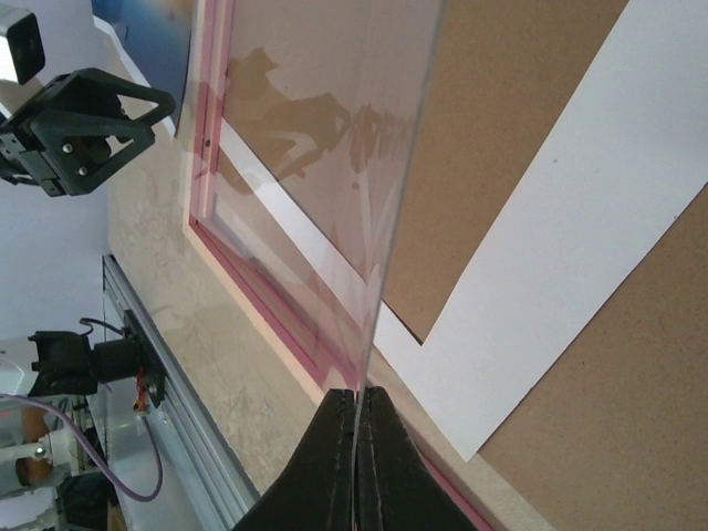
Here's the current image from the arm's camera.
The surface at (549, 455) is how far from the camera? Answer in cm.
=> 16.8 cm
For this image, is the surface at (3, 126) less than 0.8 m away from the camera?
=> yes
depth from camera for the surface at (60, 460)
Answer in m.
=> 1.398 m
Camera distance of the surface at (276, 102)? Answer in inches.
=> 11.8 in
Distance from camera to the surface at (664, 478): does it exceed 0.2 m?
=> no
